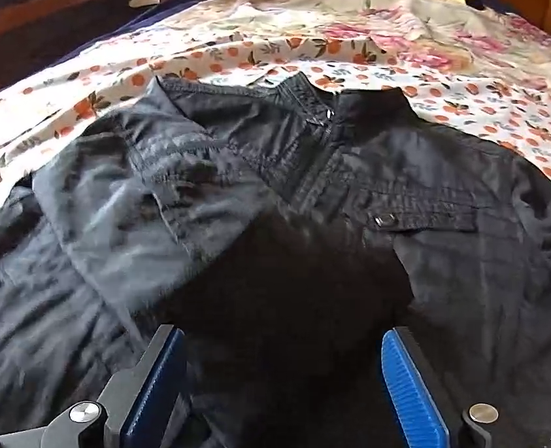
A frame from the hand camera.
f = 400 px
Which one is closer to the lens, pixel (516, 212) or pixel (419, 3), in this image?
pixel (516, 212)
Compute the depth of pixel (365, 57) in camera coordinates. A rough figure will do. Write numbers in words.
sixty-six centimetres
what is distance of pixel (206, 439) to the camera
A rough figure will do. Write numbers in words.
fifteen centimetres
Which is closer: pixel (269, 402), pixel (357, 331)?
pixel (269, 402)
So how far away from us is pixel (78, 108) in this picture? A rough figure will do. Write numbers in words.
forty-six centimetres
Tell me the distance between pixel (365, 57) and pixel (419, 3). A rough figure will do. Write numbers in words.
sixty-six centimetres
